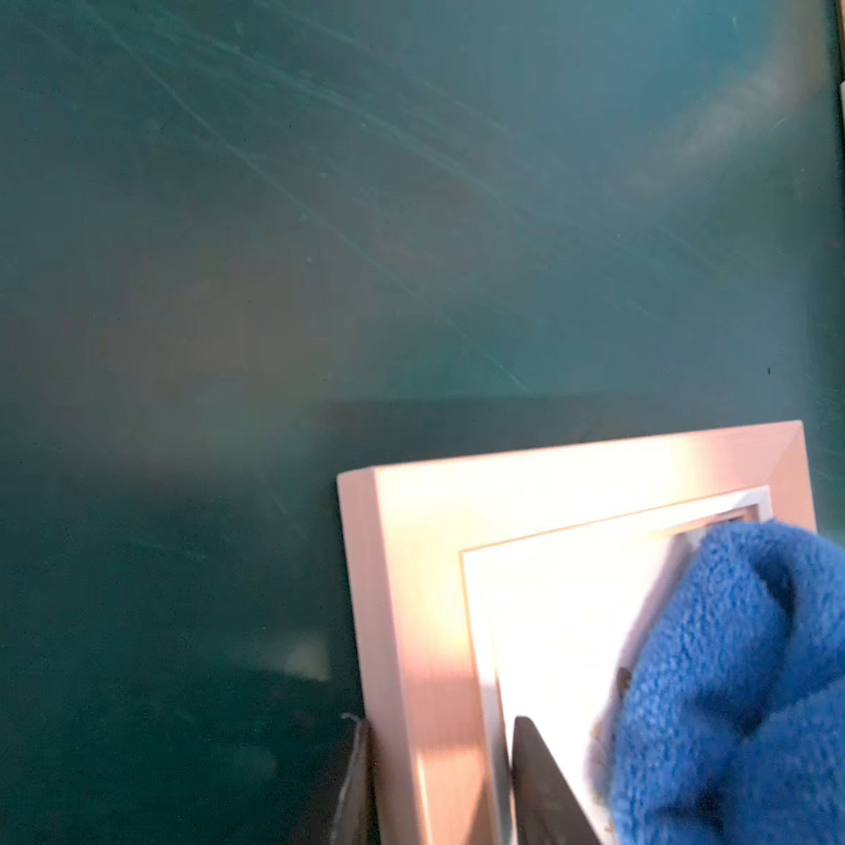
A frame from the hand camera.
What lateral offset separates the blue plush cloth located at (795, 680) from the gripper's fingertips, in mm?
About 81mm right, I think.

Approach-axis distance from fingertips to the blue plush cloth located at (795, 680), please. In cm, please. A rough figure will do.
Estimated 1cm.

